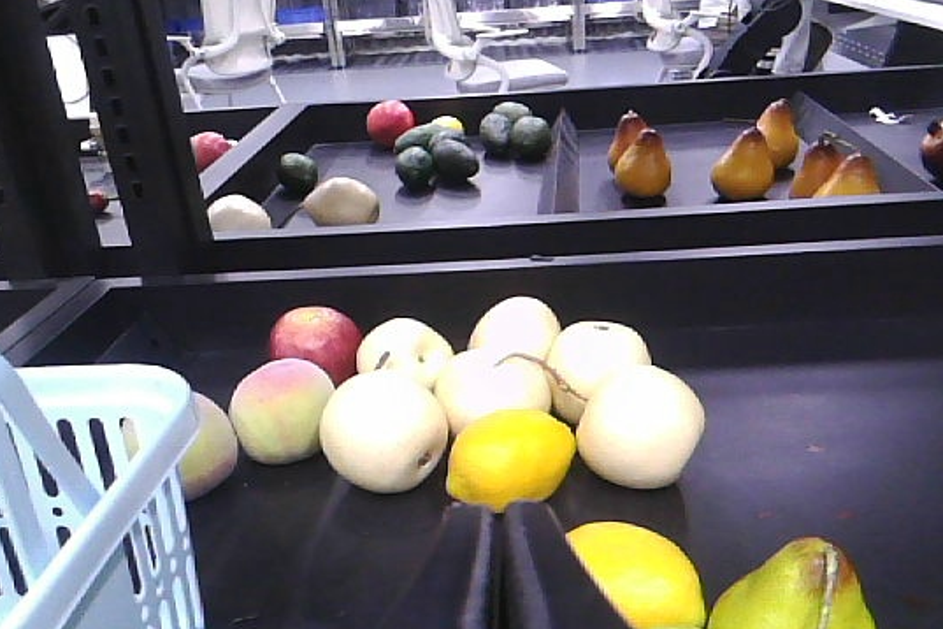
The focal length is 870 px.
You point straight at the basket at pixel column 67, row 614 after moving 0.14 meters to the left and 0.12 meters down.
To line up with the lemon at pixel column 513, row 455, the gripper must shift right.
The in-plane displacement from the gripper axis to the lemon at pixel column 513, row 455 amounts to 0.02 meters to the right and 0.18 meters down.
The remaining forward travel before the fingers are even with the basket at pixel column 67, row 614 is 0.15 meters.
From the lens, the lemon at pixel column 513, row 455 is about 0.54 meters away.
